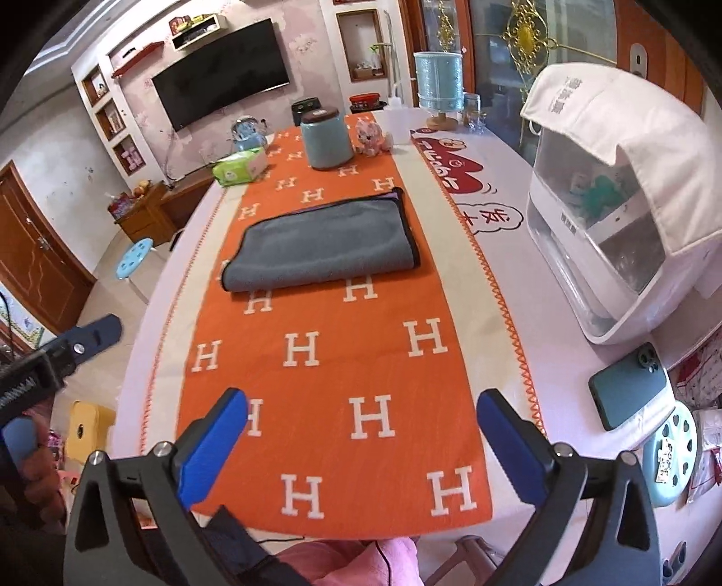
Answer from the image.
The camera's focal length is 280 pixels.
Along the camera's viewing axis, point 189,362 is thirty-five centimetres out.
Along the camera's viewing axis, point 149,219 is one hundred eighty-three centimetres out.
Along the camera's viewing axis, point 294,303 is thirty-seven centimetres out.
